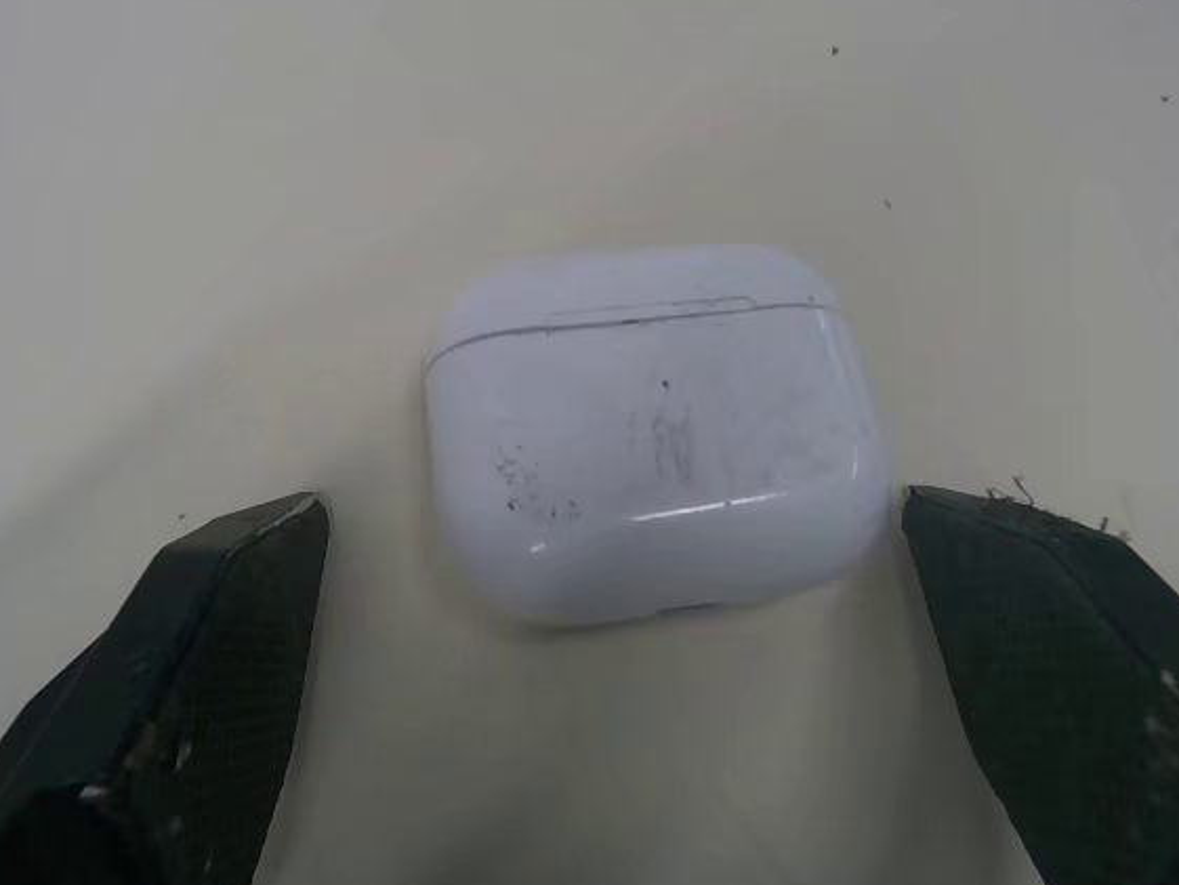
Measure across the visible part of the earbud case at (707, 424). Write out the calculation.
Actual size ~ 5.0 cm
Endpoints: (431, 460), (875, 403)
Size in pixels = sqrt((875 - 431)**2 + (460 - 403)**2) = 448 px
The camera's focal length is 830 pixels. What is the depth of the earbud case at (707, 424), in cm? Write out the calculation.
Distance from the camera = focal length * actual size / size in pixels = 830 * 5.0 / 448 = 9.3 cm
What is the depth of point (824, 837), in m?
0.090
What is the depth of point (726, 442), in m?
0.087
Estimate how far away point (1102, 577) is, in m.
0.069
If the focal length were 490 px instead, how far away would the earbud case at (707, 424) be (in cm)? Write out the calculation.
Distance from the camera = focal length * actual size / size in pixels = 490 * 5.0 / 448 = 5.5 cm
